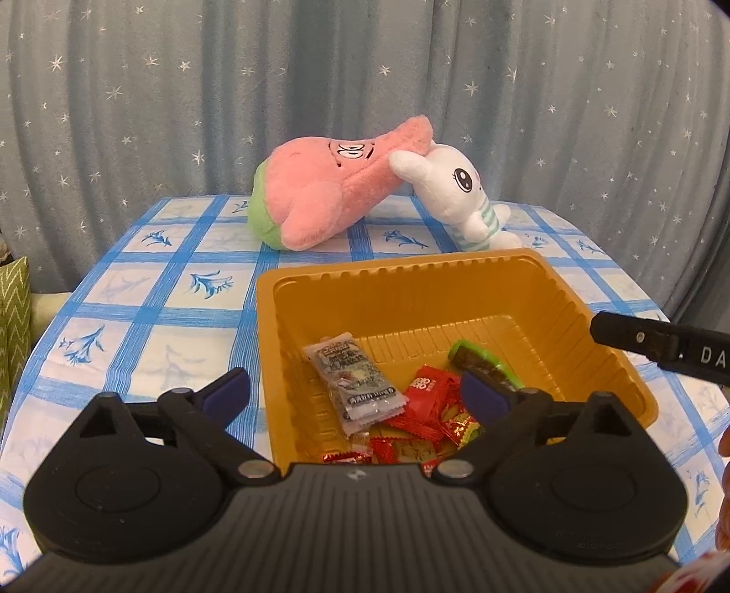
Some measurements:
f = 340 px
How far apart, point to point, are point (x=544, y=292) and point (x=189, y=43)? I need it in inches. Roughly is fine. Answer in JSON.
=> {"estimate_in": 25}
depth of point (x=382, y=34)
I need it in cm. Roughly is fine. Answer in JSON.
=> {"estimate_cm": 42}
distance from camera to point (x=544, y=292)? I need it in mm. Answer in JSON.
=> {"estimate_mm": 294}
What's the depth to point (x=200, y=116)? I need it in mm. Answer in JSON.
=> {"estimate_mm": 500}
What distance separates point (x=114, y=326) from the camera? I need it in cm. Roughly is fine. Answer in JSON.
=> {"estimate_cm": 28}
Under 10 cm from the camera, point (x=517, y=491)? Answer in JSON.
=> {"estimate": true}
